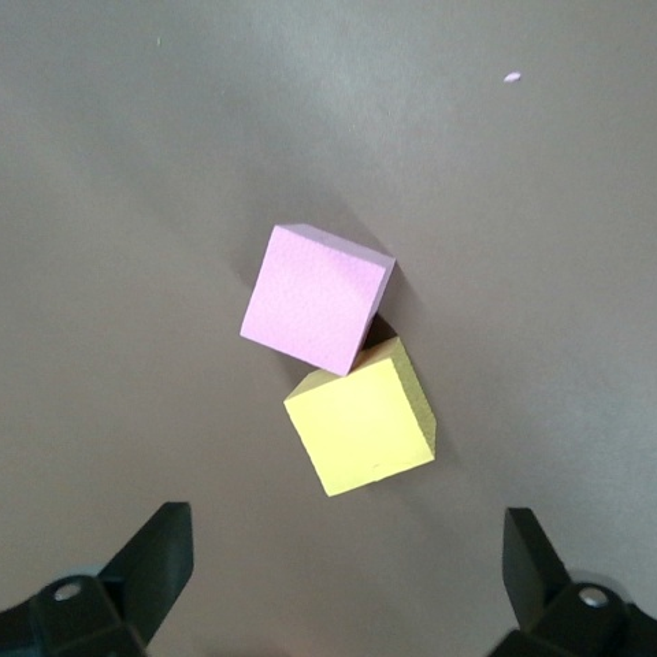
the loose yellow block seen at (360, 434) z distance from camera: 281 mm
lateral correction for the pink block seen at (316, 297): left 22 mm
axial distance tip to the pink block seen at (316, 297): 108 mm
